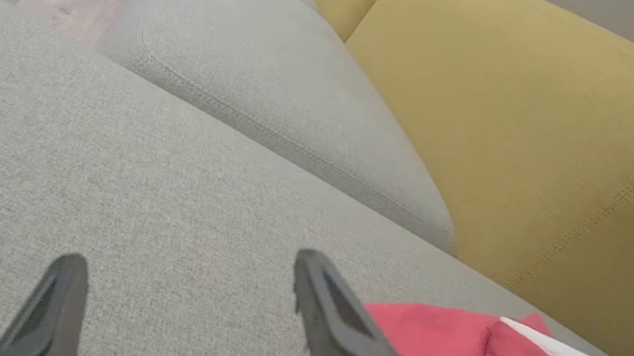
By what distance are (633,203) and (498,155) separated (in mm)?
216

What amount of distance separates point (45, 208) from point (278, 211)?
0.584ft

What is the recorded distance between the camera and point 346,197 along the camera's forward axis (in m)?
0.512

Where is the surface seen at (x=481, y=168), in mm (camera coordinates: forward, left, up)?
(947, -259, 12)

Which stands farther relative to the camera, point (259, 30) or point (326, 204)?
point (259, 30)

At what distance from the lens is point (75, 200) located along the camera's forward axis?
0.810 ft

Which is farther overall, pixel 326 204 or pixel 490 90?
pixel 490 90

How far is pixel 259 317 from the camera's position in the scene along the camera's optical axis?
270 millimetres

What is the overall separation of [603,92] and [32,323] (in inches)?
35.37

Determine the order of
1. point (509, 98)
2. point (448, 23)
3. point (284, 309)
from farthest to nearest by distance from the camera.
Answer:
point (448, 23)
point (509, 98)
point (284, 309)

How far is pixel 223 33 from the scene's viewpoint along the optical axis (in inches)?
30.08

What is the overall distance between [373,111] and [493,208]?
0.800 ft

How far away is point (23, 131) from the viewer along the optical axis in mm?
264

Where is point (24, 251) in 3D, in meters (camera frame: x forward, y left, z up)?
(0.202, 0.123, -0.031)

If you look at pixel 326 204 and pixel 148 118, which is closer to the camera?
pixel 148 118

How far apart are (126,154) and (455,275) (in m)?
0.333

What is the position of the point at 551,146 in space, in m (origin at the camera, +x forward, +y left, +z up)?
(0.865, -0.330, 0.043)

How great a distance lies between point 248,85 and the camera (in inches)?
26.79

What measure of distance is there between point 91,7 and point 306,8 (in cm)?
67.9

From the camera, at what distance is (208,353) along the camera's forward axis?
22.9 centimetres

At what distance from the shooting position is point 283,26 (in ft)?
3.470

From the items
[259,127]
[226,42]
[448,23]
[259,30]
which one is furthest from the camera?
[448,23]

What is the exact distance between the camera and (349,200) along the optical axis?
51.0 centimetres
